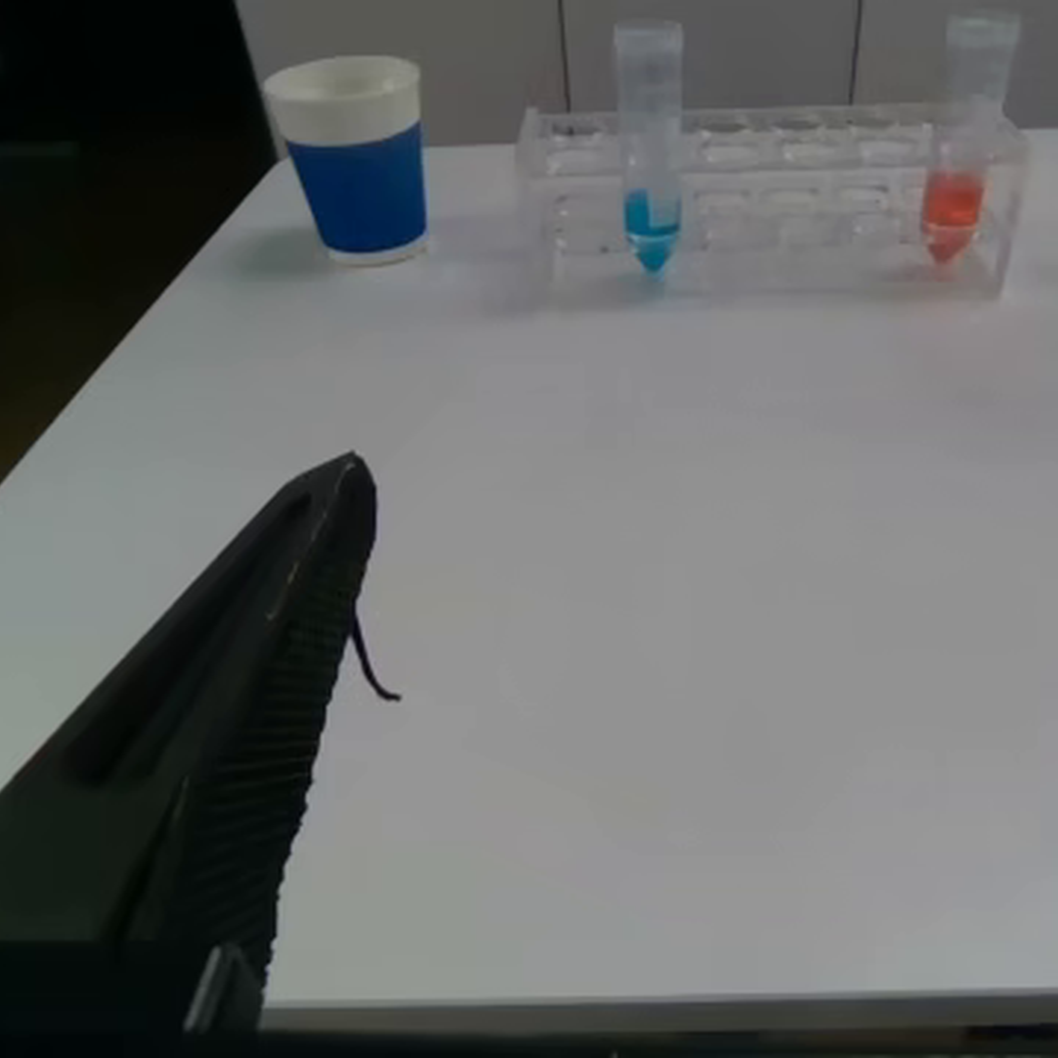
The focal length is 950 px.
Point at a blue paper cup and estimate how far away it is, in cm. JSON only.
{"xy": [342, 101], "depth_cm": 45.6}
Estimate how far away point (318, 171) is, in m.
0.486
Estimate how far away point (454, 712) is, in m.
0.284
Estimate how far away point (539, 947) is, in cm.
22.9
